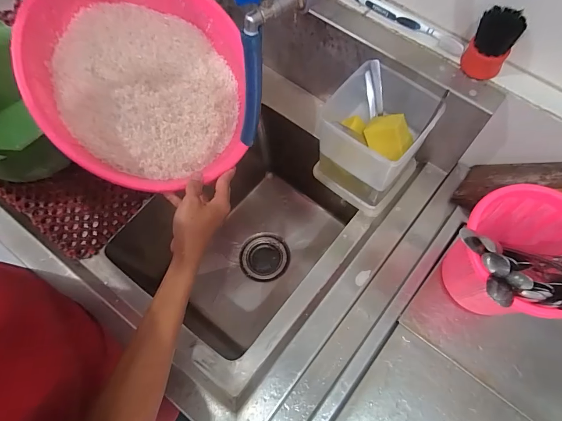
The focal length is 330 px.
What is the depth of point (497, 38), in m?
0.409
